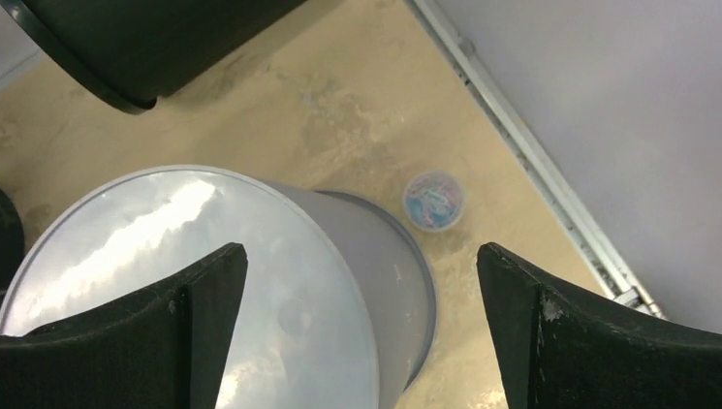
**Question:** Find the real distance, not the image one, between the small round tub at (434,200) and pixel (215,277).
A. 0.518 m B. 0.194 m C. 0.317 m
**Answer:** C

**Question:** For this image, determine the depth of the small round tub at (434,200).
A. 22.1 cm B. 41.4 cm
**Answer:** B

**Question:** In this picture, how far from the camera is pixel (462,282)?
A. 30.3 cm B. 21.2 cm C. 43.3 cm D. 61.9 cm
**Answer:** C

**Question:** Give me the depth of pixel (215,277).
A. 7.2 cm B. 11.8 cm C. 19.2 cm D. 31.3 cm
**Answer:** B

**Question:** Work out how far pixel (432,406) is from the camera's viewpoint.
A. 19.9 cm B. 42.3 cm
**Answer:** B

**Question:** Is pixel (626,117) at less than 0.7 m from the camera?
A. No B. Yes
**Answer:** B

